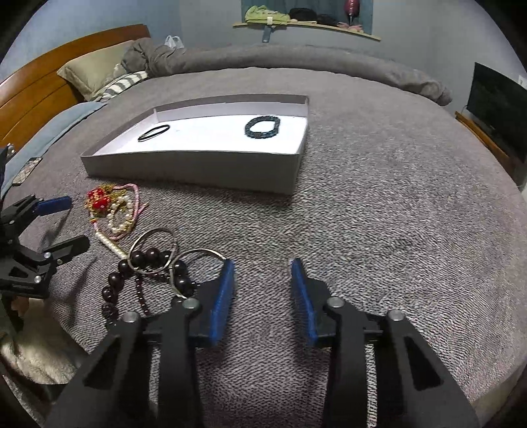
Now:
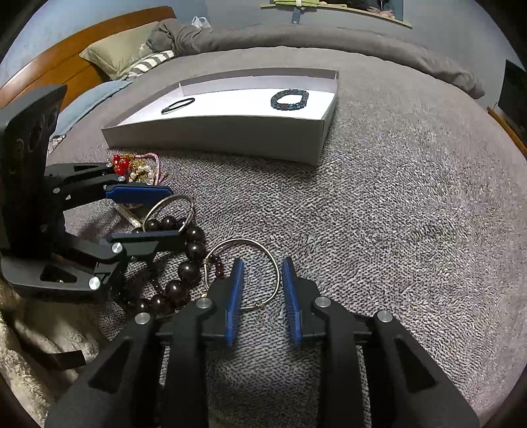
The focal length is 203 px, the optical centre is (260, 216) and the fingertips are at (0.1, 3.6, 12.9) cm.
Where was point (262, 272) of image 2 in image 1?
[249, 296]
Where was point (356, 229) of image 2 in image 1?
[332, 250]
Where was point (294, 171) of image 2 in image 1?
[271, 201]
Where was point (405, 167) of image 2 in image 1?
[374, 188]
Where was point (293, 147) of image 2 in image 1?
[270, 180]
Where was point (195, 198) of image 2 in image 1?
[179, 229]
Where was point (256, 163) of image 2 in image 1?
[235, 194]
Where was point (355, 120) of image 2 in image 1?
[325, 145]
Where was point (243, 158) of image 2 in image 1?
[223, 189]
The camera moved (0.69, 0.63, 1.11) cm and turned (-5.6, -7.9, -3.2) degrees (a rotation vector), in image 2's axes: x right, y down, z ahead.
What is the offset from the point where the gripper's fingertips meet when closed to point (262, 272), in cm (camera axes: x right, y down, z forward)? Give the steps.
Match in image 1: (249, 296)
Lens distortion: small
Without the rotation = (249, 296) rotated by (5.6, 7.9, 3.2) degrees = (273, 274)
Disparity in x = 273 - 262 = 11 px
Pixels from centre = 273 - 260 = 13 px
Depth = (focal length * move right - pixels from centre * move ahead) / disparity = (203 * 0.69 - 13 * 1.11) / 11 = (140.07 - 14.43) / 11 = 125.64 / 11 = 11.4 cm
Right of the camera = (x - centre x) * depth / focal length = (262 - 260) * 11.4 / 203 = 0.1 cm
Down from the camera = (y - centre y) * depth / focal length = (272 - 216) * 11.4 / 203 = 3.1 cm
Offset = (right, down, depth) - fingertips = (0.1, 3.1, 11.4) - (0.1, 3.6, 12.9) = (0.0, -0.5, -1.5) cm
Between the fingers? yes
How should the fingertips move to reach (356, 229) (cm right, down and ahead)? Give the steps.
Match in image 1: (332, 250)
Lens distortion: small
Without the rotation = (332, 250) rotated by (5.6, 7.9, 3.2) degrees = (363, 236)
Disparity in x = 363 - 356 = 7 px, too small to triangulate
Depth by eye ≈ 12.3 cm
Right of the camera ≈ 6.3 cm
Down from the camera ≈ 0.9 cm
Offset = (right, down, depth) - fingertips = (6.3, 0.9, 12.3) - (0.1, 3.6, 12.9) = (6.2, -2.7, -0.6) cm
Between the fingers? no
